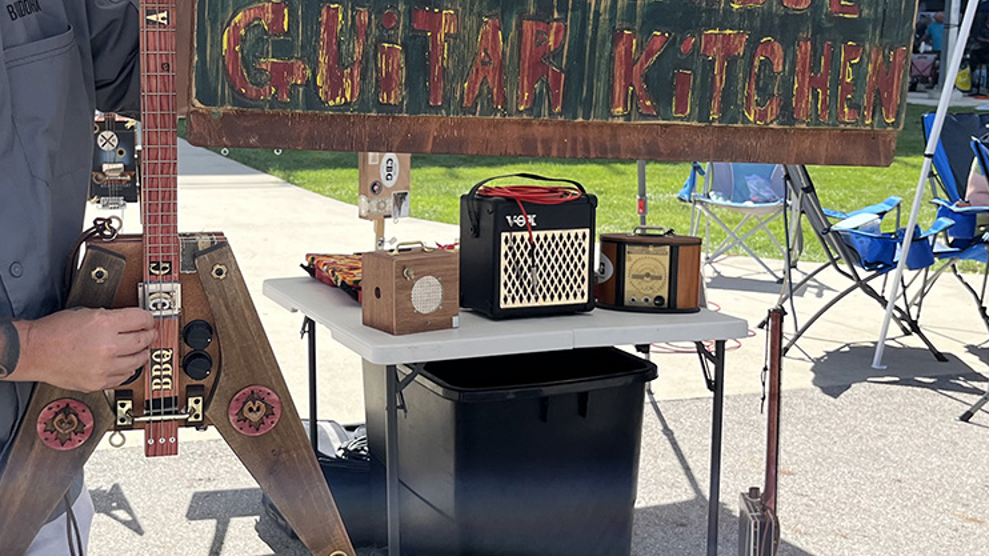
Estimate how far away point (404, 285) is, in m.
2.79
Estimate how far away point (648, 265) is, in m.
3.11
